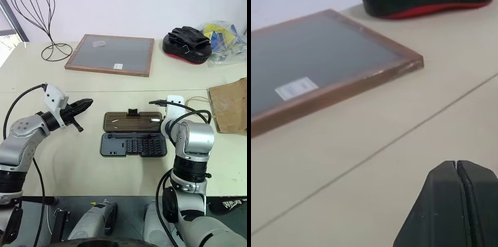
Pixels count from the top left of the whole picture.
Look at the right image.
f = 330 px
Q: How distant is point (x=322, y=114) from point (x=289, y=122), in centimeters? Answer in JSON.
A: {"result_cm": 3.5}
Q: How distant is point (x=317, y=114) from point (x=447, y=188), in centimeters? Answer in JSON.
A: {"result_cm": 29.8}
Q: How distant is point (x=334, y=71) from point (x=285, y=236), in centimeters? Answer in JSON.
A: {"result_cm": 23.2}
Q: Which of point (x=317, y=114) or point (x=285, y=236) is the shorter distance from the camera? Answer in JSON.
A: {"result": "point (x=285, y=236)"}
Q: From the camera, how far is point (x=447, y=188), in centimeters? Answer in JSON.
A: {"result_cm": 7.1}
